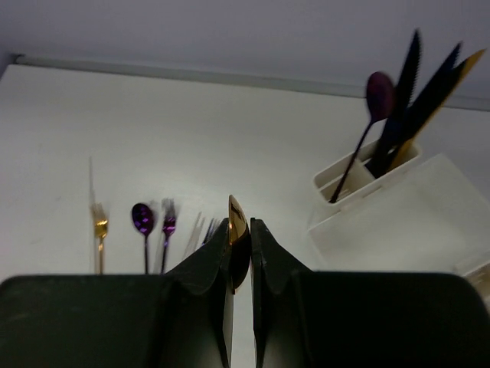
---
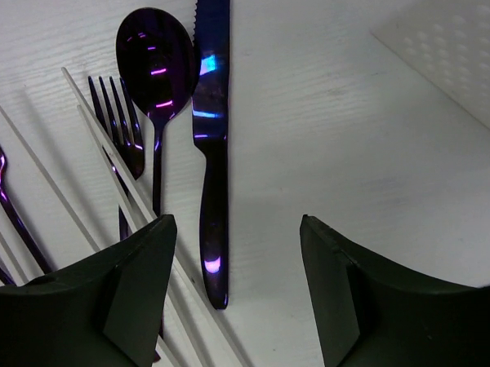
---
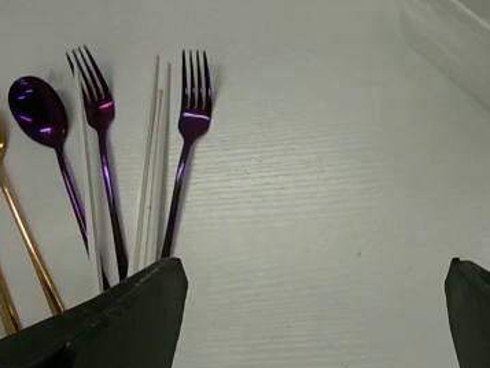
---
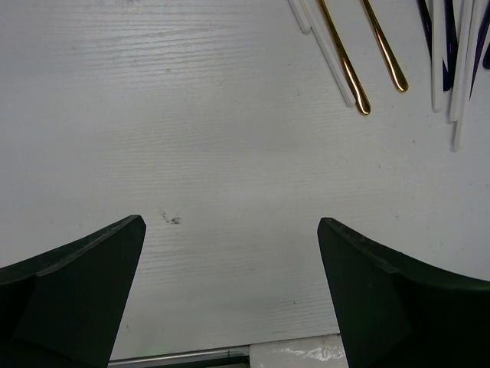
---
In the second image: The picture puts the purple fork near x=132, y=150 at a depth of eighteen centimetres.
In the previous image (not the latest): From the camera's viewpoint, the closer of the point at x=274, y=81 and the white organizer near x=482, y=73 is the white organizer near x=482, y=73.
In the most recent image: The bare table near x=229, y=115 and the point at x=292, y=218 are eleven centimetres apart.
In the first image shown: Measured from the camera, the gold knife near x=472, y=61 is twenty-seven centimetres away.
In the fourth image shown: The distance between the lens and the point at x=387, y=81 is twenty-six centimetres.
